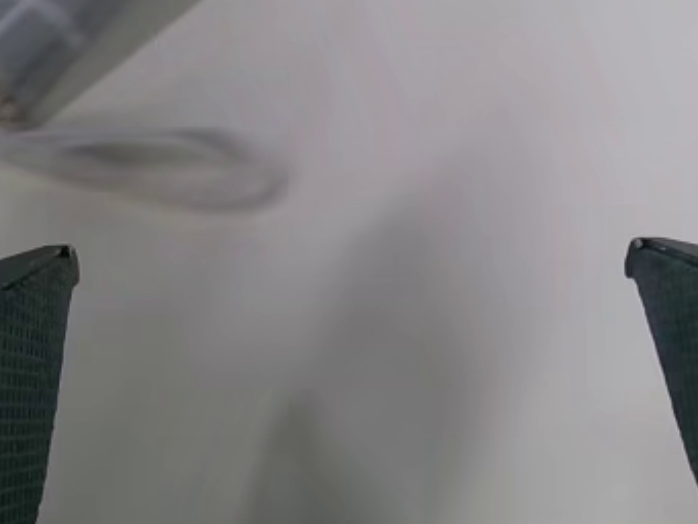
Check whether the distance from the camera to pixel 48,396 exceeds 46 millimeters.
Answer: yes
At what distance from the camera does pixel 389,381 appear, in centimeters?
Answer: 15.8 centimeters
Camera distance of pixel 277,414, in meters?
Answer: 0.154 meters
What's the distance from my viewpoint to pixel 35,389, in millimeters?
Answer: 83 millimeters
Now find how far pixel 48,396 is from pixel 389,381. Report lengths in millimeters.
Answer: 82 millimeters
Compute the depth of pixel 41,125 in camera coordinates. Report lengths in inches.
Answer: 7.4 inches
